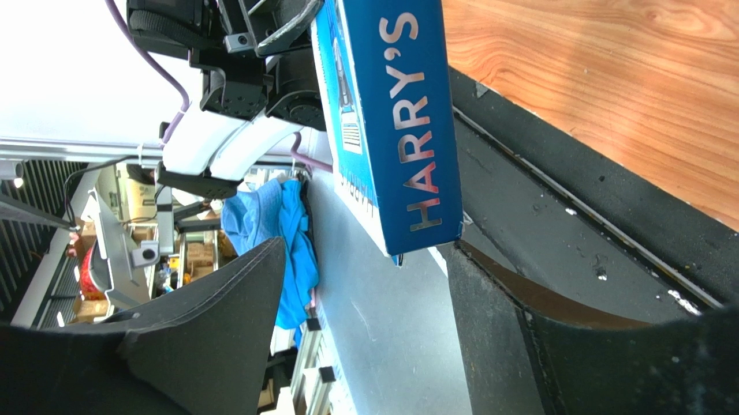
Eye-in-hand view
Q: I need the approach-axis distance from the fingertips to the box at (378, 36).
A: 2.9 centimetres
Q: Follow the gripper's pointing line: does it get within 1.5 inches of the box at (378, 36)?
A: nope
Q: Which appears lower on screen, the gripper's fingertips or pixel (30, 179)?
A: the gripper's fingertips
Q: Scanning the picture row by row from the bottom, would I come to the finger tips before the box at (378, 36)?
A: yep
